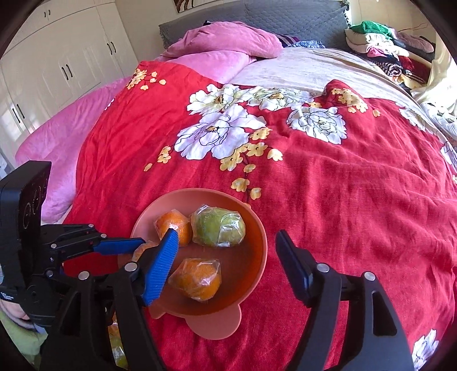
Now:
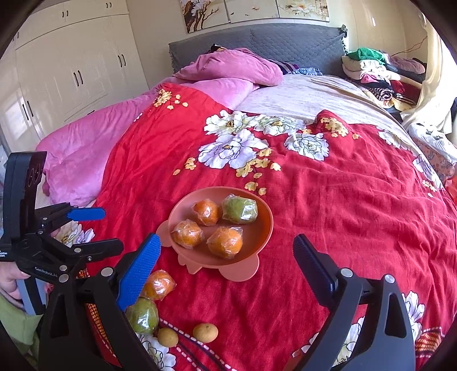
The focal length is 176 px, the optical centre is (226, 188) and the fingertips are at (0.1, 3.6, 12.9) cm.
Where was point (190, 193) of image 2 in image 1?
[159, 198]
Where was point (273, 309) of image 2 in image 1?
out of view
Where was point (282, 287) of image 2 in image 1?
[273, 349]
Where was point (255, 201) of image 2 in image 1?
[240, 216]
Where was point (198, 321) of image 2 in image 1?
[170, 367]
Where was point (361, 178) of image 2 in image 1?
[393, 173]
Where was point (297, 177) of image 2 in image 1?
[306, 170]
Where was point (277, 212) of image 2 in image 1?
[276, 228]
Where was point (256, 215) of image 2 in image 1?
[241, 237]
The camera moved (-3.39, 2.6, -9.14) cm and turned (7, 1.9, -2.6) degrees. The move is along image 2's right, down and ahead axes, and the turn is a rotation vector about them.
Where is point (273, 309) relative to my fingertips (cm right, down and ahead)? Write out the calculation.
Match in image 1: out of view, so can't triangulate
Depth ~ 15.0 cm
Right of the camera ~ 5.1 cm
Down from the camera ~ 12.9 cm
Offset = (right, down, depth) - fingertips = (5.1, 12.9, 15.0) - (0.1, 3.6, 12.9) = (5.0, 9.3, 2.1) cm
Is that point where the fingertips would close? no
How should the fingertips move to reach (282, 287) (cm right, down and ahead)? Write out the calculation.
Match in image 1: (273, 349)
Lens distortion: too large to triangulate
Depth ~ 16.4 cm
Right of the camera ~ 6.2 cm
Down from the camera ~ 10.9 cm
Offset = (right, down, depth) - fingertips = (6.2, 10.9, 16.4) - (0.1, 3.6, 12.9) = (6.1, 7.3, 3.5) cm
Is that point where the fingertips would close? no
